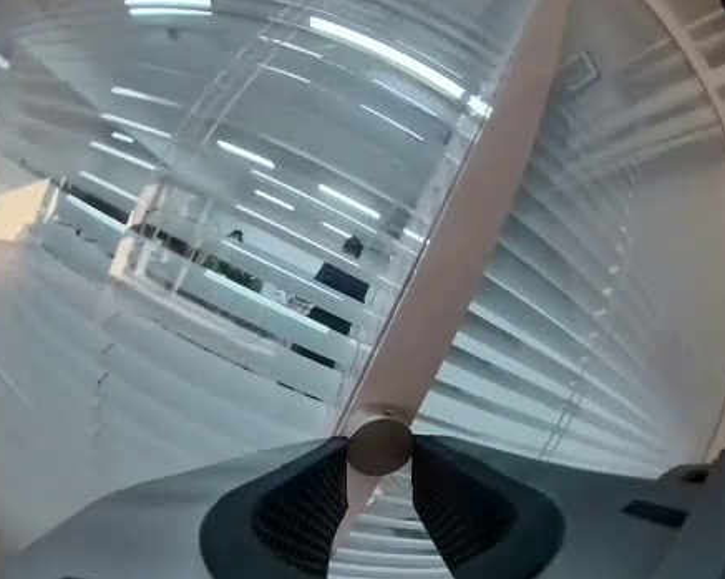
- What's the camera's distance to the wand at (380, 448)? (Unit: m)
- 0.092 meters.
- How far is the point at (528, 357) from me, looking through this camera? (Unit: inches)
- 6.0 inches.
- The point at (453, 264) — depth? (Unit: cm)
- 11.8 centimeters.
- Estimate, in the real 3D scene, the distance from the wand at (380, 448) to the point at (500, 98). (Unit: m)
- 0.194 meters.
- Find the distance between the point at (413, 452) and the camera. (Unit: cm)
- 9.0 centimeters.
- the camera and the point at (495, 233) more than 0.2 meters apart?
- No.
